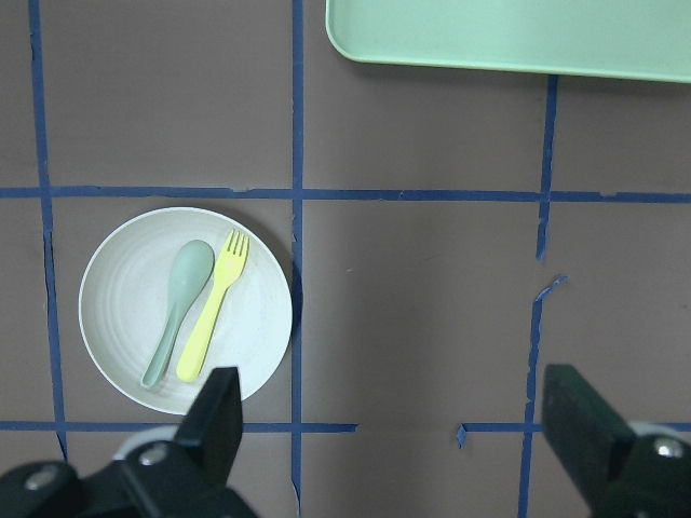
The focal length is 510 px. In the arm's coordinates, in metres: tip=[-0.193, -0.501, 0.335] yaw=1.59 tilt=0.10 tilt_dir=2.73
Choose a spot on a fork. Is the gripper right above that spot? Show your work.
Fork: at (213, 307)
Going straight down, the gripper lands at: (359, 258)
Gap right in the image ≈ -0.141 m
Gap up in the image ≈ -0.043 m
Image right, in the arm's axes = (cos(yaw), sin(yaw)) = (cos(1.59), sin(1.59)) = (-0.019, 1.000)
Image up, in the arm's axes = (-sin(yaw), cos(yaw)) = (-1.000, -0.019)
Move = gap right × image right + gap up × image up = -0.141 × (-0.019, 1.000) + (-0.043) × (-1.000, -0.019) = (0.046, -0.140) m
Goal = tip + move = (-0.193, -0.501) + (0.046, -0.140) = (-0.147, -0.641) m
Length of the move = √(0.046² + (-0.140)²) = 0.147 m
Lined up (within 0.02 m)? 0.147 ≥ 0.02, so no
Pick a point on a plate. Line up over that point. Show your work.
Plate: at (120, 314)
Going straight down, the gripper lands at: (359, 258)
Gap right in the image ≈ -0.233 m
Gap up in the image ≈ -0.051 m
Image right, in the arm's axes = (cos(yaw), sin(yaw)) = (cos(1.59), sin(1.59)) = (-0.019, 1.000)
Image up, in the arm's axes = (-sin(yaw), cos(yaw)) = (-1.000, -0.019)
Move = gap right × image right + gap up × image up = -0.233 × (-0.019, 1.000) + (-0.051) × (-1.000, -0.019) = (0.055, -0.232) m
Goal = tip + move = (-0.193, -0.501) + (0.055, -0.232) = (-0.138, -0.733) m
Length of the move = √(0.055² + (-0.232)²) = 0.238 m
Already lined up (within 0.02 m)? 0.238 ≥ 0.02, so no
